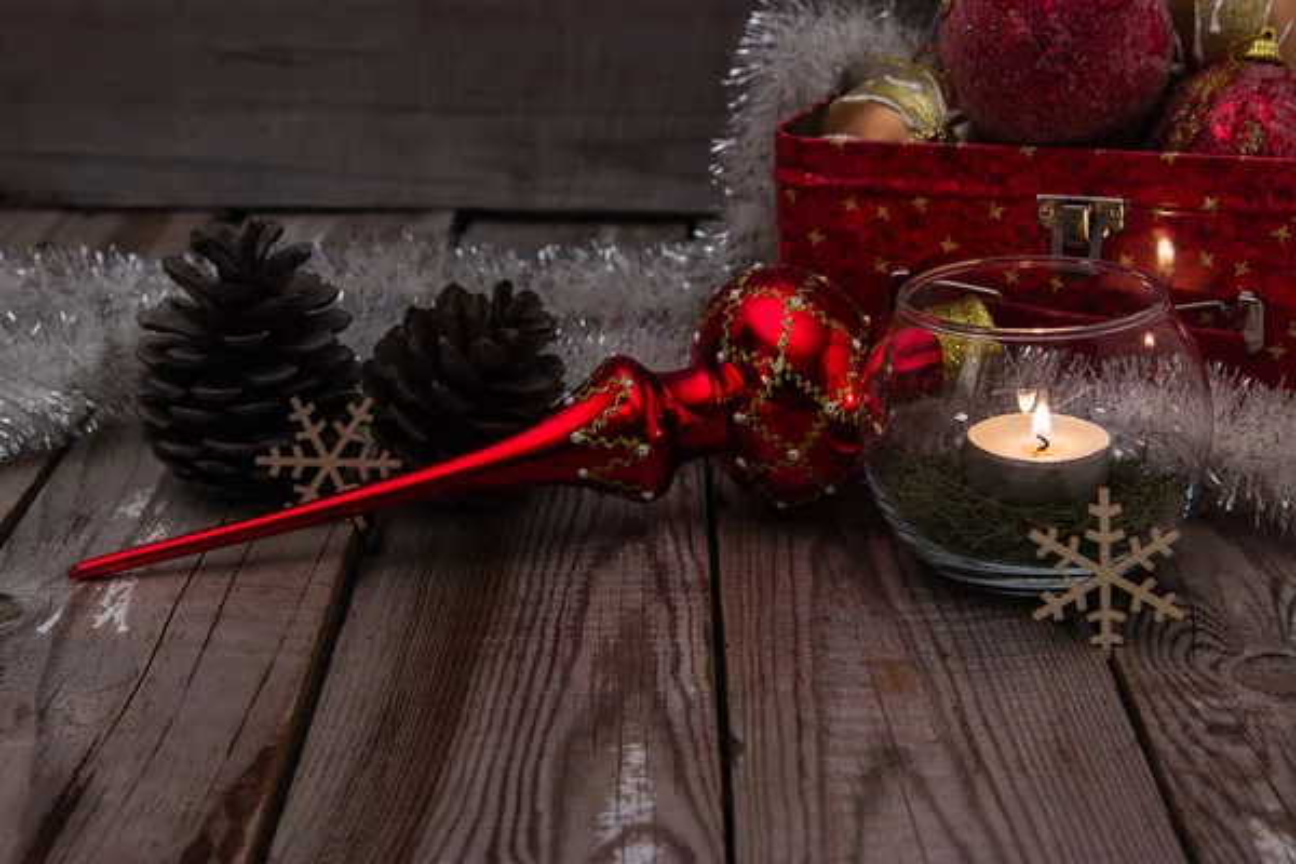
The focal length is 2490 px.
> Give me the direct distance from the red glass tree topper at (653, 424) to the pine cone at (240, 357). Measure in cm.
14.6 cm.
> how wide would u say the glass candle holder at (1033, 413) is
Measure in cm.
10.6 cm.
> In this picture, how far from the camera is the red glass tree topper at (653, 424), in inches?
30.9 in.
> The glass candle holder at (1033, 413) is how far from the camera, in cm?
75.4 cm.
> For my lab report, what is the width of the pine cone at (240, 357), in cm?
7.4 cm.
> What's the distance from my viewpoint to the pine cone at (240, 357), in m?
0.829 m.
